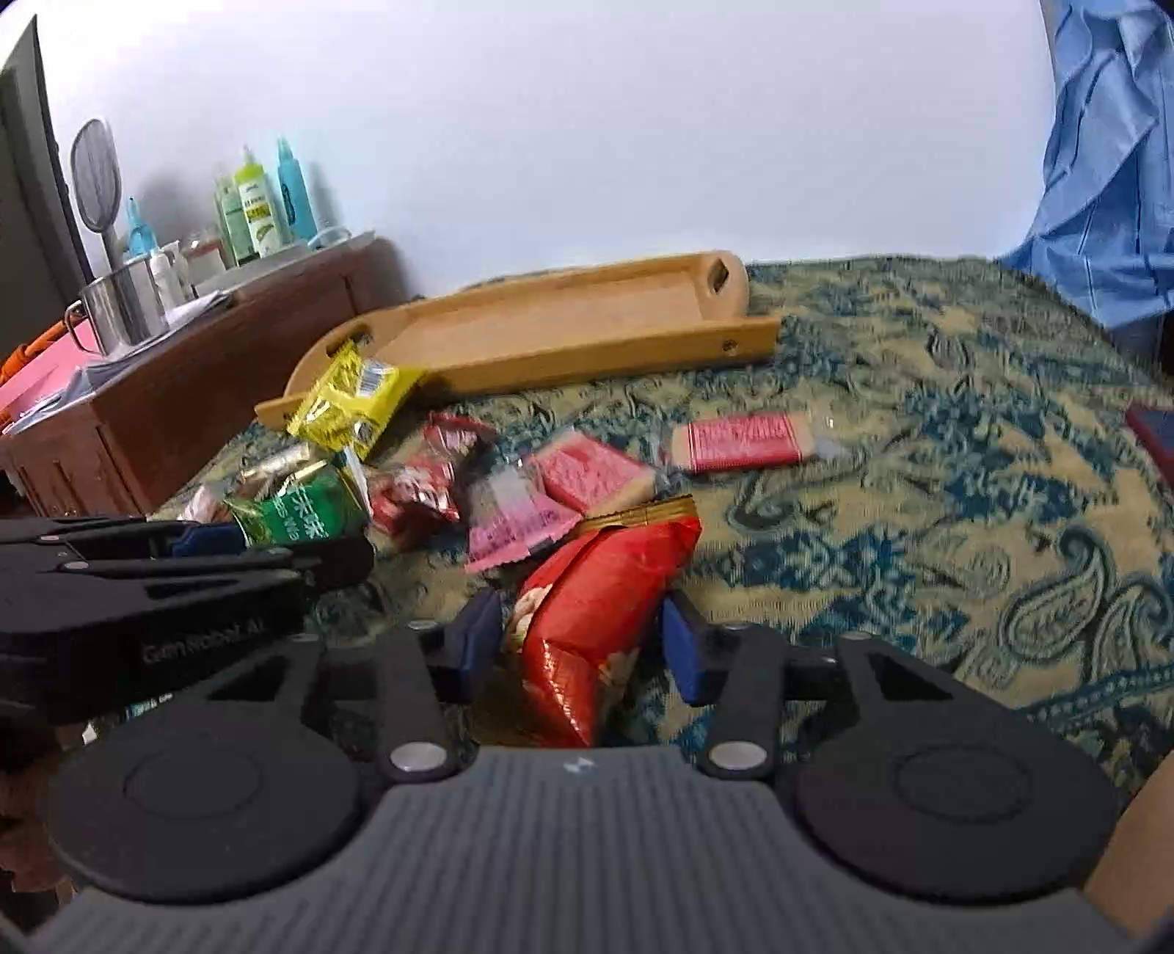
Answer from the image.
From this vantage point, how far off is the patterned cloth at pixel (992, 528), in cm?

That's 16.5 cm.

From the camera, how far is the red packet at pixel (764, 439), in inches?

About 9.0 in from the camera.

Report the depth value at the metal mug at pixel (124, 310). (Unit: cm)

39.7 cm.

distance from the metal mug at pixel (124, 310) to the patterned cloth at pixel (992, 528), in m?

~0.692 m

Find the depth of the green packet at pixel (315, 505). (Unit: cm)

I'd estimate 17.9 cm.

